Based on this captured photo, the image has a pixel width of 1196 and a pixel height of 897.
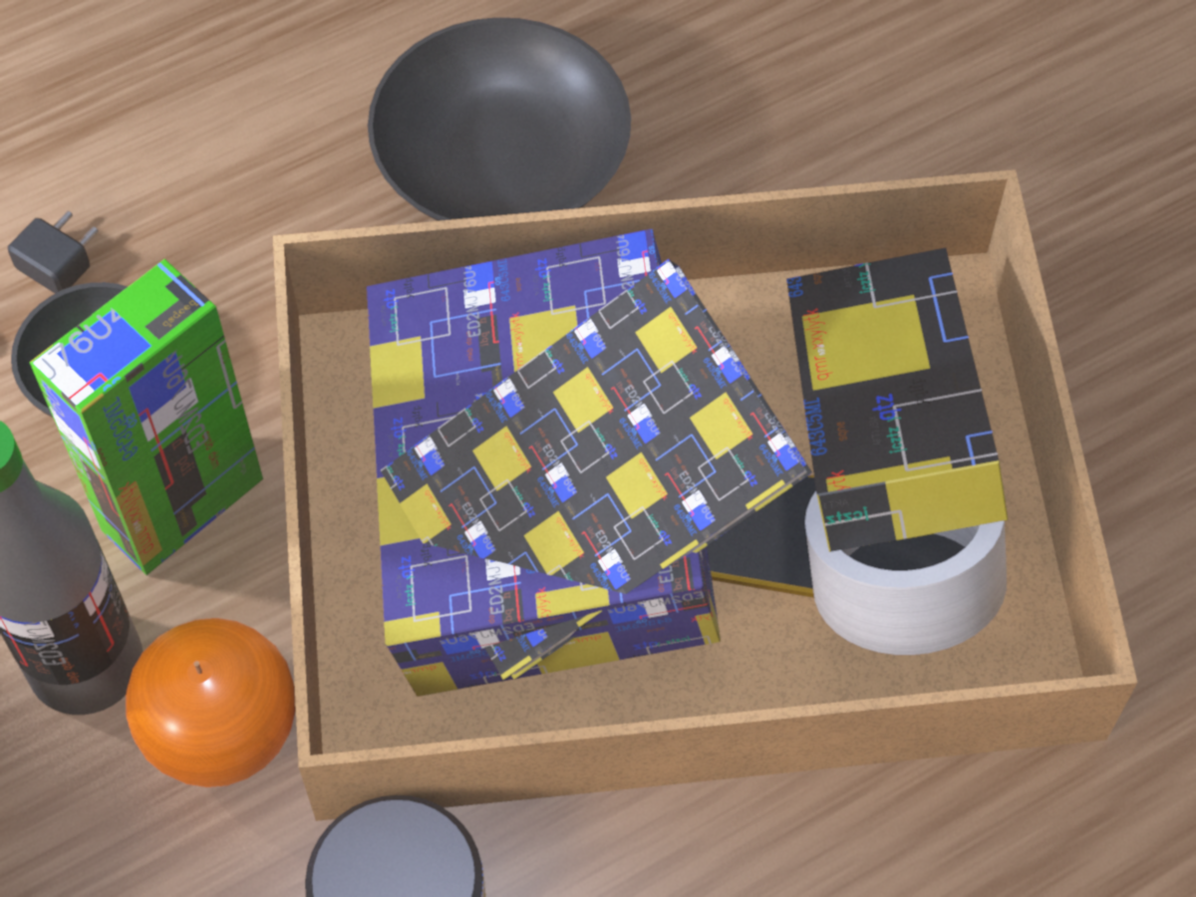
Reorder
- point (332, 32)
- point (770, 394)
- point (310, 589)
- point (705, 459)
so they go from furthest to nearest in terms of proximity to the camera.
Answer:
point (332, 32)
point (770, 394)
point (310, 589)
point (705, 459)

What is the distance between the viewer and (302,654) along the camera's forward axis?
43.32 inches

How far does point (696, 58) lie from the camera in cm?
136.6

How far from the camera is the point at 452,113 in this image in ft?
4.400

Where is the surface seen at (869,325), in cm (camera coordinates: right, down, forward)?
(14.2, -6.4, 119.7)

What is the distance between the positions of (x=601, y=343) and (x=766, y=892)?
0.281m

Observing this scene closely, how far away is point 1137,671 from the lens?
1.178 metres

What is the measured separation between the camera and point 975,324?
1.274 m

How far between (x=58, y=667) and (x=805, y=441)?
41.0cm

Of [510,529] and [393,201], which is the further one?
[393,201]

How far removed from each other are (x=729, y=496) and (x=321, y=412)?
0.276 meters

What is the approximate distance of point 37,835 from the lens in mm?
1135

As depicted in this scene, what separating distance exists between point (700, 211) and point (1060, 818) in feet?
1.208

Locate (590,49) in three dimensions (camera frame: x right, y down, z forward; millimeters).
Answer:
(-4, -231, 1325)

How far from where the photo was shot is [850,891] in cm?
112.2

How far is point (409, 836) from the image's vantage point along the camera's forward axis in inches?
43.25

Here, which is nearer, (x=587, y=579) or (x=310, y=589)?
(x=587, y=579)
